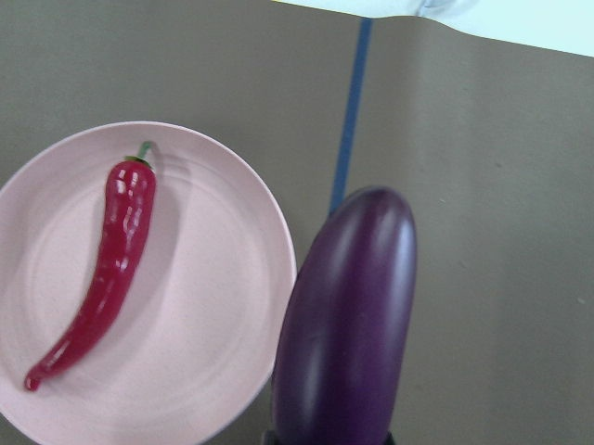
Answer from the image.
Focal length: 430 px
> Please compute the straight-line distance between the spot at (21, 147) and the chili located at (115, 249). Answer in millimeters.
138
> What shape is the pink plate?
Round
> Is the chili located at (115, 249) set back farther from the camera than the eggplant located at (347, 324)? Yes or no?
yes
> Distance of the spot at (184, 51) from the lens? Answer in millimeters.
371
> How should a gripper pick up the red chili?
Gently, around its middle
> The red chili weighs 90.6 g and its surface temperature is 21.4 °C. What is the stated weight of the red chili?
The red chili weighs 90.6 g.
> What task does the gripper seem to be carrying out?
Picking or placing an eggplant
